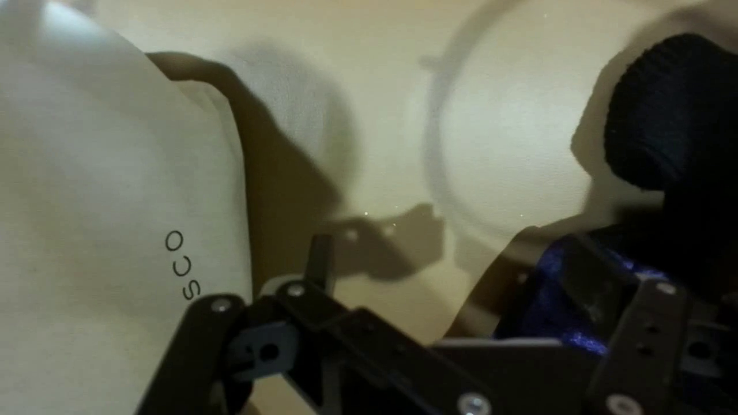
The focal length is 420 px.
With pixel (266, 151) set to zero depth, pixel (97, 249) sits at -8.8 centimeters.
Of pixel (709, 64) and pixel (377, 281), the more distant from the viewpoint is pixel (377, 281).
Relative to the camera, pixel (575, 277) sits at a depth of 15.1 centimeters.
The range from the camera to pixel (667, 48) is 22.0 centimeters.
